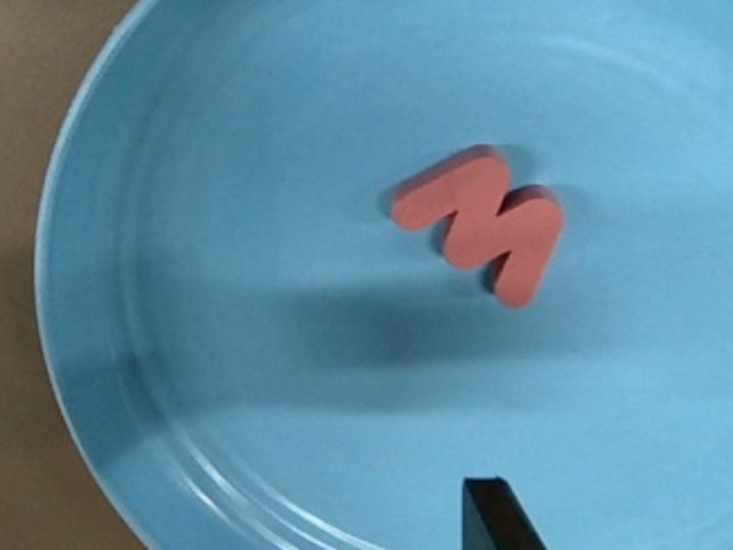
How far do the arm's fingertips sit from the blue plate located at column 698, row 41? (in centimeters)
12.7
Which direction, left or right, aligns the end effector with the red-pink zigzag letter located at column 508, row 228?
right
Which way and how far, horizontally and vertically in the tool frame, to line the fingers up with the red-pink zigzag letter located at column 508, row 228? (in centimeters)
6.2 right, 4.6 up
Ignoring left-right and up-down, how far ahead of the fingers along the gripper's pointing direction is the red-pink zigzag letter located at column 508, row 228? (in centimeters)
2.2
